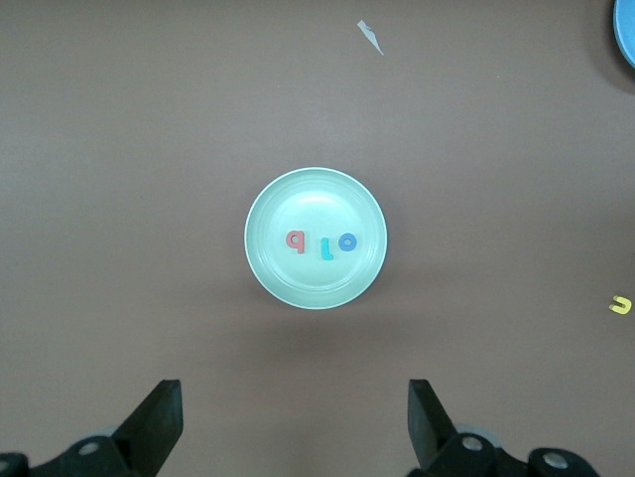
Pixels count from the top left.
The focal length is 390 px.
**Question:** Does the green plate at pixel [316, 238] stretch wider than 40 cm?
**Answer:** no

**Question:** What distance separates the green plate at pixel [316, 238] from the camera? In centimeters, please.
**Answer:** 55.0

